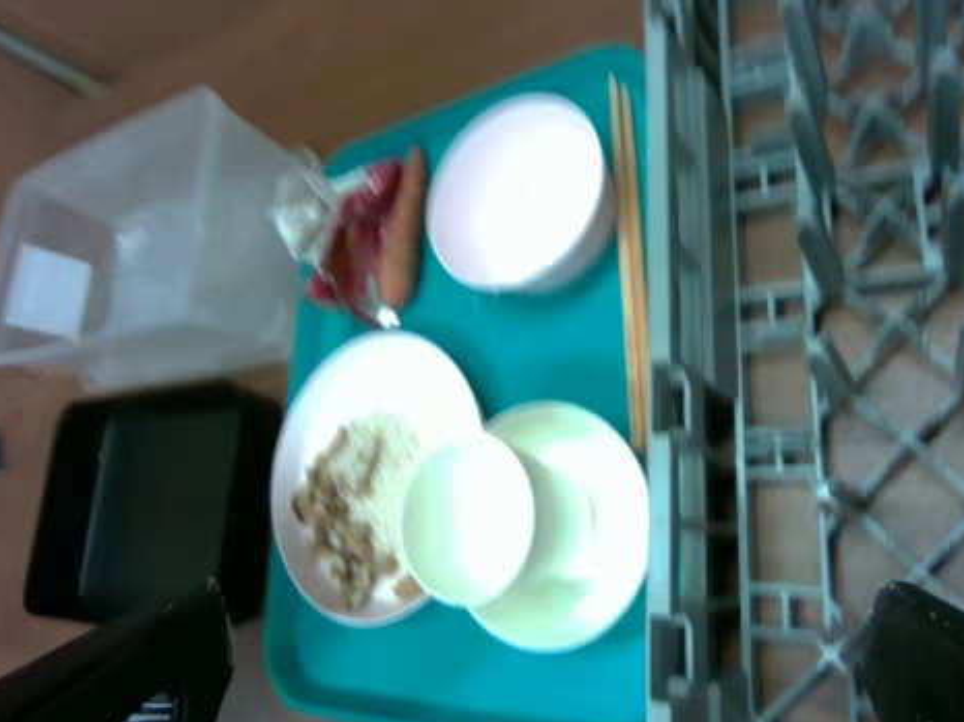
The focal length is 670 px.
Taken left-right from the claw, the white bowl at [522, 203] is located 1.8 centimetres to the left.
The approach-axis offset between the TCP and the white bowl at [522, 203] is 36.3 centimetres.
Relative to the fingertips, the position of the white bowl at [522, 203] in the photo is higher.
